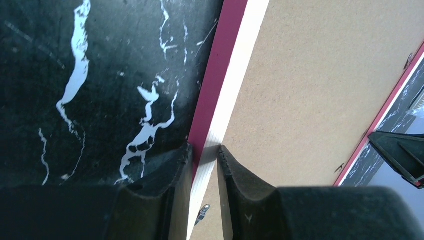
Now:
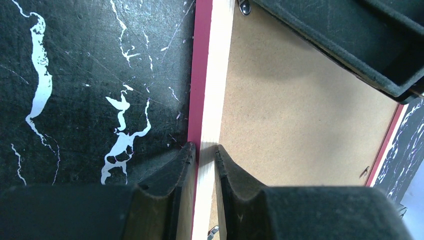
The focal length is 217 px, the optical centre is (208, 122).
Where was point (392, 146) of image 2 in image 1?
[367, 146]
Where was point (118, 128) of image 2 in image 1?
[144, 118]
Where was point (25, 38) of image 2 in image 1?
[68, 19]
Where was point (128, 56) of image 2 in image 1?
[165, 48]
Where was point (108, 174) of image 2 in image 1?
[128, 163]
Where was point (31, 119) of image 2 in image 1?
[62, 105]
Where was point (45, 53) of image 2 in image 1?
[85, 37]
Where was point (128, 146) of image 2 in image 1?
[150, 137]
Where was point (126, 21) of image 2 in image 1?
[169, 11]
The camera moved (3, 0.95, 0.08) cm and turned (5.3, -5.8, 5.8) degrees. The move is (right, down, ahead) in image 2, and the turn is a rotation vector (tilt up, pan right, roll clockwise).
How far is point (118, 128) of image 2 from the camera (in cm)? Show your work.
Match in image 1: (144, 118)
Lens distortion: small
Without the rotation = (144, 118) rotated by (-5.3, 5.8, -5.8) degrees = (168, 143)
Shift in x = 168 - 118 = 50 px
Pixels from centre = 168 - 208 = -40 px
Depth = (focal length × move right - pixels from centre × move ahead) / shift = (217 × 3 - (-40) × 0.08) / 50 = (651 - (-3.2)) / 50 = 654.2 / 50 = 13.1 cm
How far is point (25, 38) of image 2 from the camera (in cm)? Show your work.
Match in image 1: (68, 19)
Lens distortion: small
Without the rotation = (68, 19) rotated by (-5.3, 5.8, -5.8) degrees = (94, 60)
Shift in x = 94 - 25 = 69 px
Pixels from centre = 94 - 208 = -114 px
Depth = (focal length × move right - pixels from centre × move ahead) / shift = (217 × 3 - (-114) × 0.08) / 69 = (651 - (-9.12)) / 69 = 660.12 / 69 = 9.6 cm
